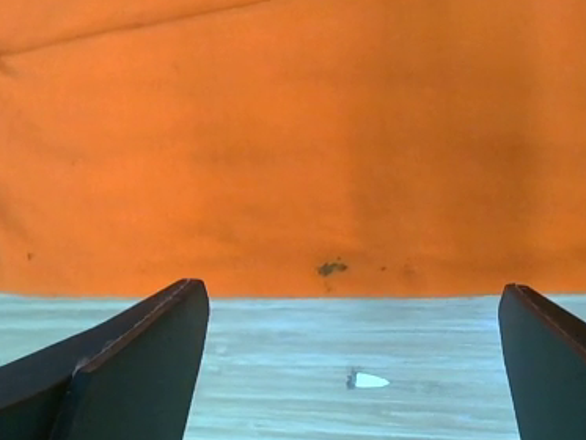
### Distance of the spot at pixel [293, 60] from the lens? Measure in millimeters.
250 mm.

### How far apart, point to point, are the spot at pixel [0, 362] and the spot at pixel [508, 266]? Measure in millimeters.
286 mm.

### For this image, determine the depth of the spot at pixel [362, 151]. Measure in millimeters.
245 mm.

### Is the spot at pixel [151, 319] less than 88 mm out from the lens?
No.

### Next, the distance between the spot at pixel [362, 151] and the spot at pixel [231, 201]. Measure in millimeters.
64 mm.

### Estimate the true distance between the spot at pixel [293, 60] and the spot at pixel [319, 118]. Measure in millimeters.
26 mm.

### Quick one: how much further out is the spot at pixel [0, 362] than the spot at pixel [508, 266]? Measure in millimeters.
133 mm.

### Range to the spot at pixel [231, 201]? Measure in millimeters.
274 mm.

